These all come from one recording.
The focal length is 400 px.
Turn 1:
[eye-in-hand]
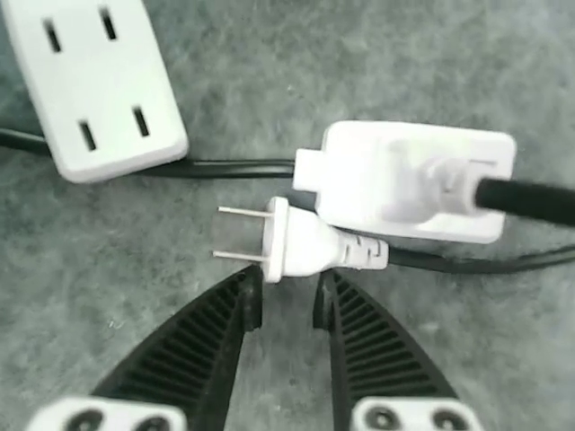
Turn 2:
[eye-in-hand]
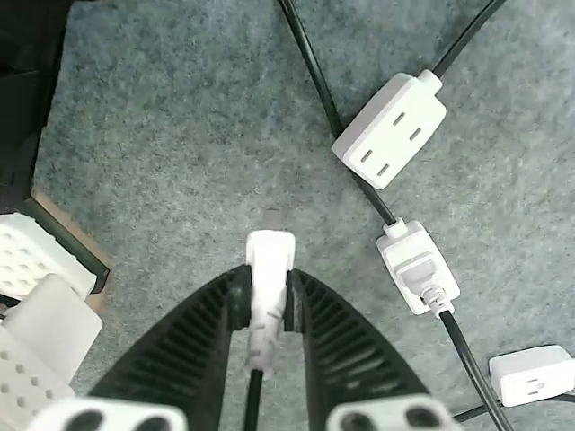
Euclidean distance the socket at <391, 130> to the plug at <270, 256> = 9.2 centimeters
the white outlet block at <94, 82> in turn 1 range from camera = 9.1 centimeters
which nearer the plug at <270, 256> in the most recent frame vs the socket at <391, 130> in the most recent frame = The plug
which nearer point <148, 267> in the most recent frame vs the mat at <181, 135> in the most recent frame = The mat at <181, 135> in the most recent frame
